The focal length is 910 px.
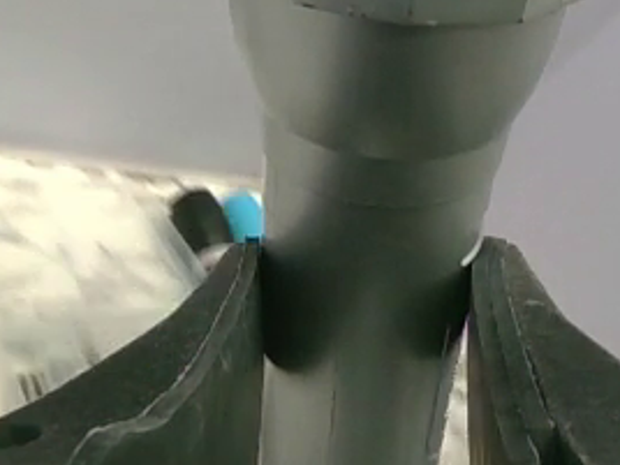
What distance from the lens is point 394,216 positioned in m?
0.116

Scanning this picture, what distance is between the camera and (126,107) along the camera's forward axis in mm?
741

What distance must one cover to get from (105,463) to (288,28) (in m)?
0.054

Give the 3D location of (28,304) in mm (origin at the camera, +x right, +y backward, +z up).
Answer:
(-186, -637, -46)

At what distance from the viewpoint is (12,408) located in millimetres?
578

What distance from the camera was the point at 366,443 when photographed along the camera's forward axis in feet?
0.461

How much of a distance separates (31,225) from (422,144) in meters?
0.610

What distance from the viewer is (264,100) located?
114 mm

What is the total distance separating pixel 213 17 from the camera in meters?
0.695

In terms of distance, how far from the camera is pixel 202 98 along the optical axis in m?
0.773

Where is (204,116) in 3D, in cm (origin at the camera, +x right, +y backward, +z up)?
(-9.0, -79.6, 10.1)

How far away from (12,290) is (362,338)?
1.784 feet

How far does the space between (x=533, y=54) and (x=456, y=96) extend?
0.011 m

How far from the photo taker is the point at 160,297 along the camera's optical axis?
0.721 m

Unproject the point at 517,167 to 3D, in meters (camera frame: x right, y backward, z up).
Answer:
(0.240, -1.032, 0.075)

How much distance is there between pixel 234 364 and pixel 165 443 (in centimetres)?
2.8

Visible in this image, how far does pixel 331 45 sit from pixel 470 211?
0.034 m

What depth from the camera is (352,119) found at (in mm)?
105
